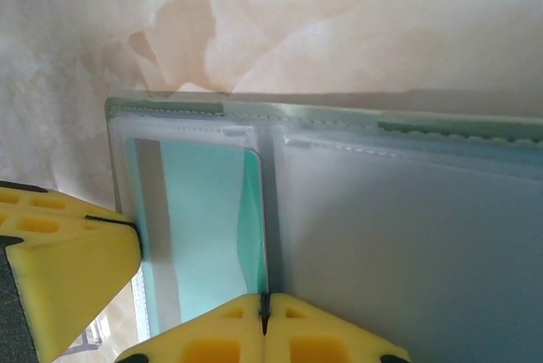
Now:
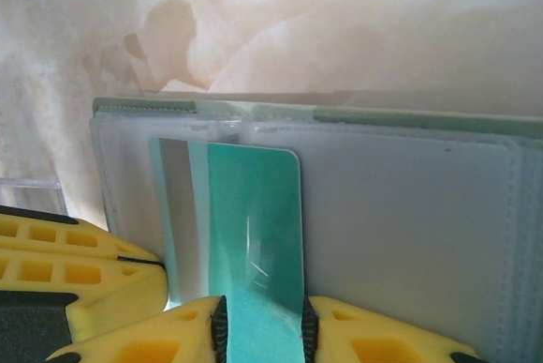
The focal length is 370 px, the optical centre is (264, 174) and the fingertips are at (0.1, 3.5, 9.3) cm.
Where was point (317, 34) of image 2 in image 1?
[366, 35]
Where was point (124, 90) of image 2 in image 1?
[131, 93]
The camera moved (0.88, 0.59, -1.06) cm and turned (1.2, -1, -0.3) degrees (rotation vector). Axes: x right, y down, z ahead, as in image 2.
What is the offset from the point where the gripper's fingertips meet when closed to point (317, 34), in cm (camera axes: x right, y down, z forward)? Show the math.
Same point in image 1: (366, 35)
Lens distortion: small
Without the rotation = (366, 35) rotated by (-1.2, 1, 0.3) degrees = (373, 44)
Disparity in x = 373 - 317 = 56 px
Pixels from centre = 373 - 264 = 109 px
Depth = (focal length · move right - pixels from centre · move ahead) / disparity = (370 · 0.88 - 109 · (-1.06)) / 56 = (325.6 - (-115.54)) / 56 = 441.14 / 56 = 7.9 cm
Right of the camera = (x - centre x) · depth / focal length = (317 - 264) · 7.9 / 370 = 1.1 cm
Down from the camera = (y - centre y) · depth / focal length = (34 - 174) · 7.9 / 370 = -3.0 cm
Offset = (right, down, depth) - fingertips = (1.1, -3.0, 7.9) - (0.1, 3.5, 9.3) = (1.0, -6.5, -1.4) cm
Is that point where the fingertips would close? no
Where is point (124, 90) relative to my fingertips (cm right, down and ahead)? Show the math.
Same point in image 1: (131, 93)
Lens distortion: small
Without the rotation = (131, 93) rotated by (-1.2, 1, 0.3) degrees = (139, 101)
Disparity in x = 139 - 124 = 15 px
Pixels from centre = 139 - 264 = -125 px
Depth = (focal length · move right - pixels from centre · move ahead) / disparity = (370 · 0.88 - (-125) · (-1.06)) / 15 = (325.6 - 132.5) / 15 = 193.1 / 15 = 12.9 cm
Right of the camera = (x - centre x) · depth / focal length = (124 - 264) · 12.9 / 370 = -4.9 cm
Down from the camera = (y - centre y) · depth / focal length = (90 - 174) · 12.9 / 370 = -2.9 cm
Offset = (right, down, depth) - fingertips = (-4.9, -2.9, 12.9) - (0.1, 3.5, 9.3) = (-5.0, -6.4, 3.6) cm
Is that point where the fingertips would close? no
